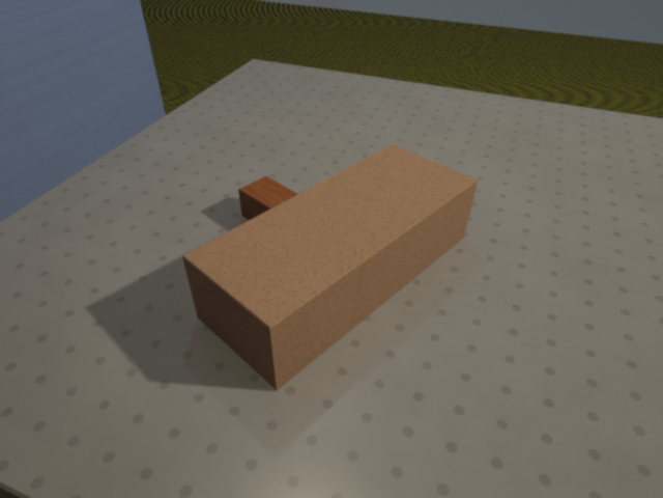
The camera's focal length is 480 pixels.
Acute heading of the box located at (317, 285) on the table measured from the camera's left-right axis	46 deg
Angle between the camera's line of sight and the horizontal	40 deg
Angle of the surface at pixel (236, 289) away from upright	90 deg
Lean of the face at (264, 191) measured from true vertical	90 deg
